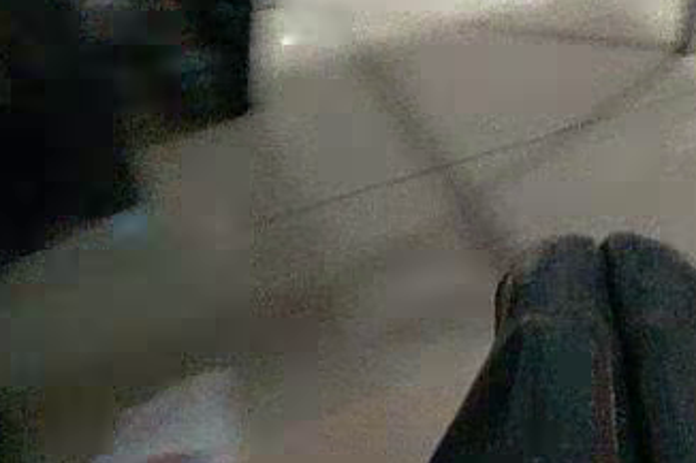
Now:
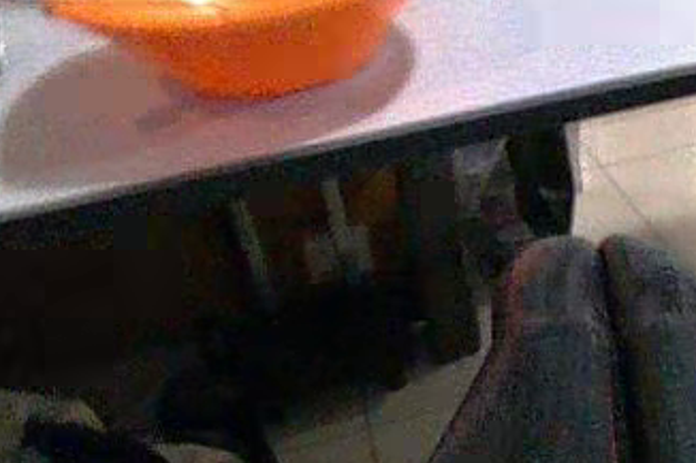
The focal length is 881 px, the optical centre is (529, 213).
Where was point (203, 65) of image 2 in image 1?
out of view
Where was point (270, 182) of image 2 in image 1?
out of view
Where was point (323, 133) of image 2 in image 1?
out of view
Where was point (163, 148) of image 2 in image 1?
out of view
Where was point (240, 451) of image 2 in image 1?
out of view
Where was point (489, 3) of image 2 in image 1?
out of view
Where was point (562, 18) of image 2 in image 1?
out of view
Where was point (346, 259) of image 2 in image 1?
out of view
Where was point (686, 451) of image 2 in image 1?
on the gripper
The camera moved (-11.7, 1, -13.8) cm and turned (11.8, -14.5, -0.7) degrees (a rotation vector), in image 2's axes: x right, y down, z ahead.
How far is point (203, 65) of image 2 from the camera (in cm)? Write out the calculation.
In image 1: out of view, so can't triangulate
Estimated depth ≈ 33.8 cm
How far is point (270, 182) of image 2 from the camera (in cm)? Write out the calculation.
In image 1: out of view, so can't triangulate
Estimated depth ≈ 33.1 cm
